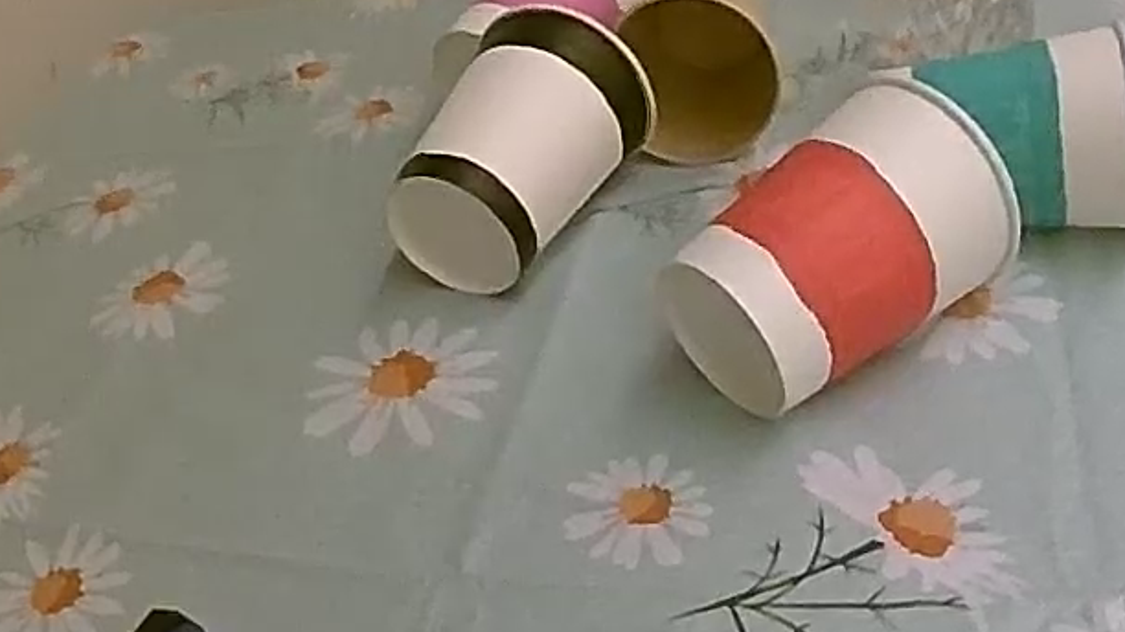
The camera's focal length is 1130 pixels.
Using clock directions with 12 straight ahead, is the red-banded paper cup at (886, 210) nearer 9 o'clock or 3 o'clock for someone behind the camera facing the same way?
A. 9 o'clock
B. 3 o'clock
B
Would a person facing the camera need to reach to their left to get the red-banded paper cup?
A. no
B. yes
B
